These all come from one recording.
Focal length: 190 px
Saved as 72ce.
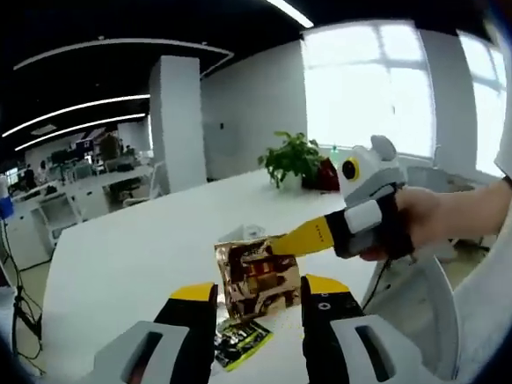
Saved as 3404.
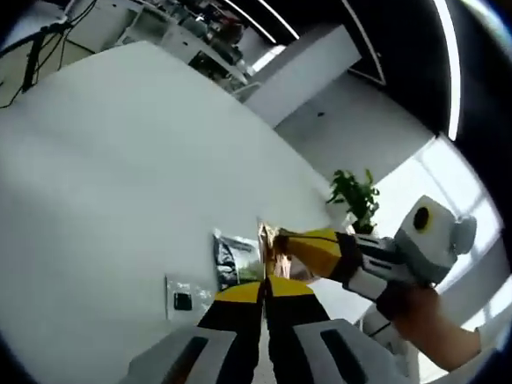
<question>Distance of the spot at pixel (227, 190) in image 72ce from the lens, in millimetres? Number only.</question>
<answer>1174</answer>
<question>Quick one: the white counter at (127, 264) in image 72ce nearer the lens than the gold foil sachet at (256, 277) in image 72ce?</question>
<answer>no</answer>
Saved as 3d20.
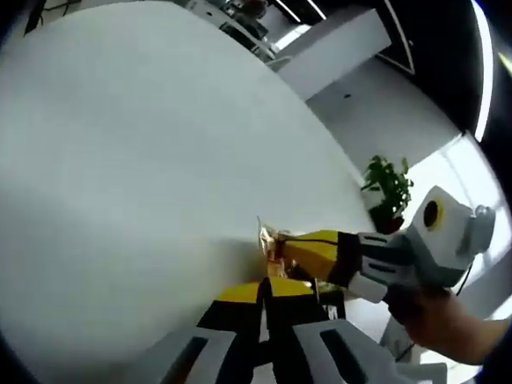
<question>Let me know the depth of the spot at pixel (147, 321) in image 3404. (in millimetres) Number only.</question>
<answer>136</answer>
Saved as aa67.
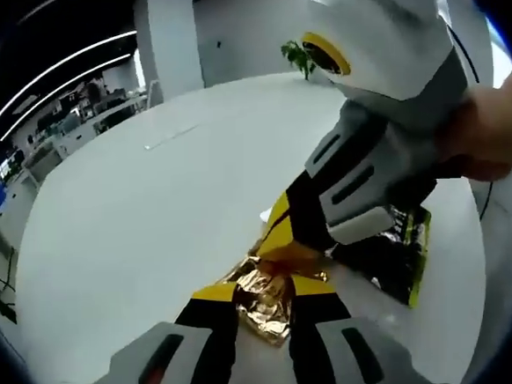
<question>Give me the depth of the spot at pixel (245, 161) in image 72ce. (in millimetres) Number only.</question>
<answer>3370</answer>
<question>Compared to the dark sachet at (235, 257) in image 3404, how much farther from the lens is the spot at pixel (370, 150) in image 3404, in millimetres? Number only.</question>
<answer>2122</answer>
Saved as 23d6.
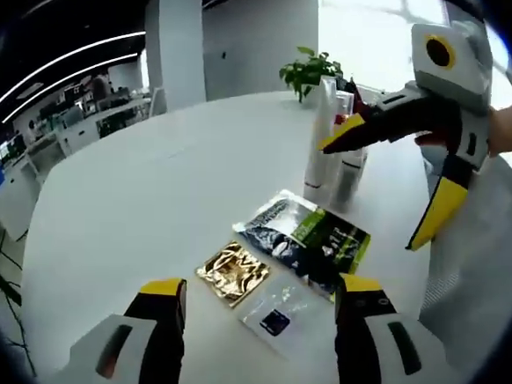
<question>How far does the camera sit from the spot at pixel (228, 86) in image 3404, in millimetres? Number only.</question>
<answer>2748</answer>
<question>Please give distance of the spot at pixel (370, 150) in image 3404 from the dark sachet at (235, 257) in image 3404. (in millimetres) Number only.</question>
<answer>2879</answer>
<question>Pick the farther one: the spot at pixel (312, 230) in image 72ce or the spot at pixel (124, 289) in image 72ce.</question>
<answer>spot at pixel (124, 289) in image 72ce</answer>
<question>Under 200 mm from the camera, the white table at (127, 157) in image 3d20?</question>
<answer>yes</answer>
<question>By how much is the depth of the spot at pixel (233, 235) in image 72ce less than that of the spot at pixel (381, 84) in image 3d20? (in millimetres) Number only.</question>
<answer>2018</answer>
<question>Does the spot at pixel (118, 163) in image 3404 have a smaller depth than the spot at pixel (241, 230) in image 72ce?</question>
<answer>yes</answer>
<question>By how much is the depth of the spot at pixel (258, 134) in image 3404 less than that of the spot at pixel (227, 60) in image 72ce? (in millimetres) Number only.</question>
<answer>2113</answer>
